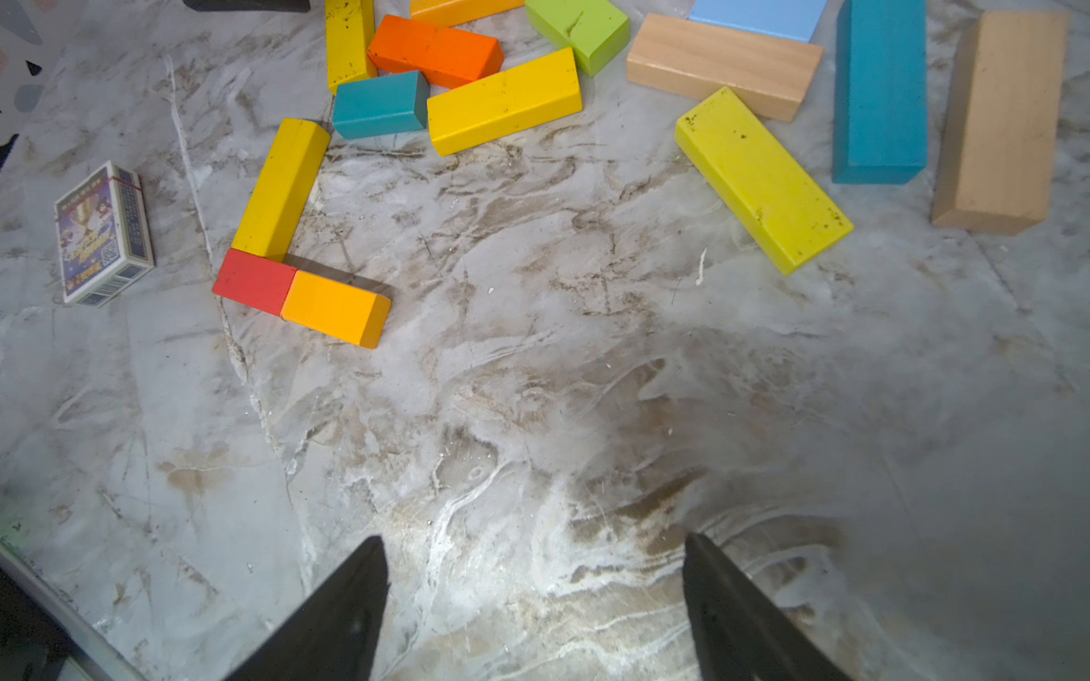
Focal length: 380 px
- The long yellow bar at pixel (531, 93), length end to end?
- 89 millimetres
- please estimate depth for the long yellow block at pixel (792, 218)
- 171 millimetres
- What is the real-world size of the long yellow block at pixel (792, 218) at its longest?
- 88 millimetres
